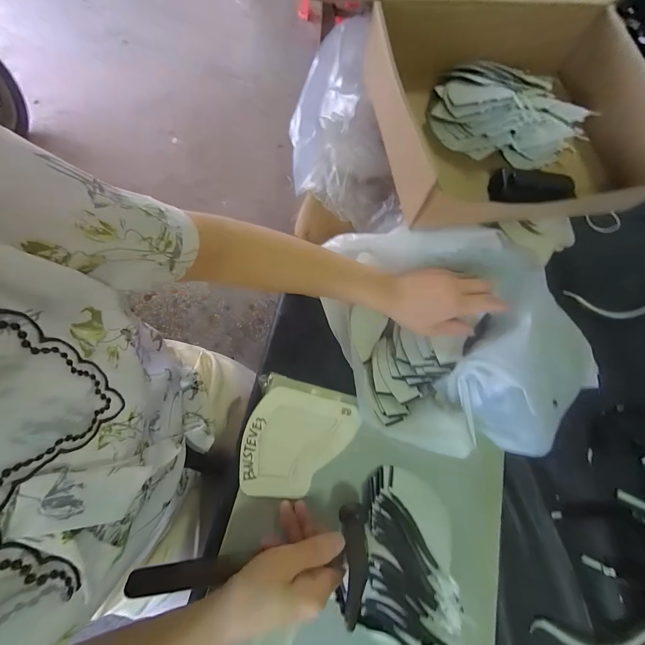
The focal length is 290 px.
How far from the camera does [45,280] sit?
0.181 metres

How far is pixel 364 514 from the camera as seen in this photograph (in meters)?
0.292

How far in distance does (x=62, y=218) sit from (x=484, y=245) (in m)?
0.403

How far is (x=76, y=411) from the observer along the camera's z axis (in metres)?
0.191

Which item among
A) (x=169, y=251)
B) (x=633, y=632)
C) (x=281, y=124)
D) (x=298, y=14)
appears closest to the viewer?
(x=169, y=251)

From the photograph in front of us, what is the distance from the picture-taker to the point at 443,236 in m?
0.360

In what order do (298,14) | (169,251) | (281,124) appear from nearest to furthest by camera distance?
(169,251)
(281,124)
(298,14)

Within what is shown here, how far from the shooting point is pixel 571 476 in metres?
0.362

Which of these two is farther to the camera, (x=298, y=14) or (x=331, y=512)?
(x=298, y=14)

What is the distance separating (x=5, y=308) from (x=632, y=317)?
67.9 cm

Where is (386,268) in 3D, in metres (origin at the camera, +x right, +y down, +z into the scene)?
(0.081, -0.068, 0.373)

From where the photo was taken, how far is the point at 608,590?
1.054ft

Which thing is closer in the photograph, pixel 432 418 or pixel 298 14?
pixel 432 418

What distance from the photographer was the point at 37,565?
16.2 centimetres

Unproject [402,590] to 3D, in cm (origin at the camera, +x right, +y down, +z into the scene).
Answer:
(7.4, 24.7, 27.1)

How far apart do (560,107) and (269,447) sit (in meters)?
0.566

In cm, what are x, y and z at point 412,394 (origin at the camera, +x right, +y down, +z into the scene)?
(10.6, 8.6, 34.9)

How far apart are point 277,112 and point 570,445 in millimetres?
1832

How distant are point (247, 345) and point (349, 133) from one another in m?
0.845

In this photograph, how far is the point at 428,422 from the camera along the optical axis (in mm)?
339

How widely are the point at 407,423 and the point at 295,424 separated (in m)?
0.130

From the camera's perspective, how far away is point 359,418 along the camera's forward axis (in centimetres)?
34.6
